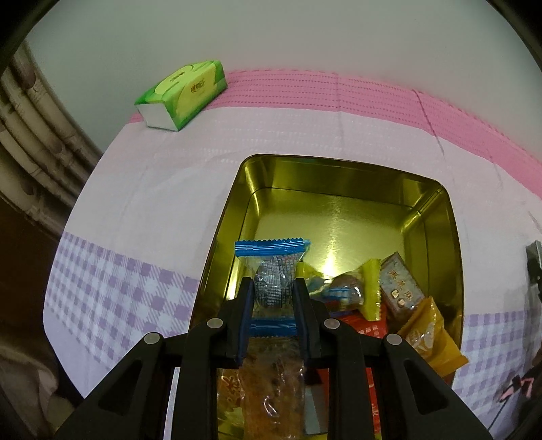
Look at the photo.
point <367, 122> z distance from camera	23.0 cm
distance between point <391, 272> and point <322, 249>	6.0 cm
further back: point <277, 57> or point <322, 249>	point <277, 57>
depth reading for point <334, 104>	25.2 cm
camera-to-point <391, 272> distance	13.0 cm
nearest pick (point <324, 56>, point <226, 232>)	point <226, 232>
